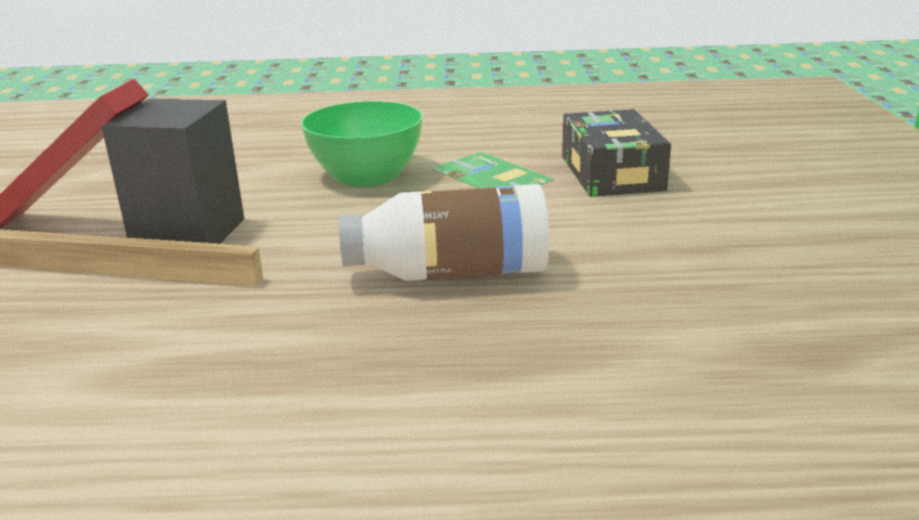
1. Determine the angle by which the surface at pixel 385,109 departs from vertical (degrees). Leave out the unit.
7
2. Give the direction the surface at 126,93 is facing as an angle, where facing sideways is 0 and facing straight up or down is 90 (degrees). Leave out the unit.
37
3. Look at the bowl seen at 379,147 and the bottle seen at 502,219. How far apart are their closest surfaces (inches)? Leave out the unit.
4
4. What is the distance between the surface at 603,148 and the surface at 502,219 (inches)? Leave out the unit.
6
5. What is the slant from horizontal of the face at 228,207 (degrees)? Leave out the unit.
90
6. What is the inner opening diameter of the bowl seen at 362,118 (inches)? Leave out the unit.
4
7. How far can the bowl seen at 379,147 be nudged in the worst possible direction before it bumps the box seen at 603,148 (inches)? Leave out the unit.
4
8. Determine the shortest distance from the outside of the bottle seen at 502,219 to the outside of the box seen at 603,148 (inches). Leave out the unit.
4
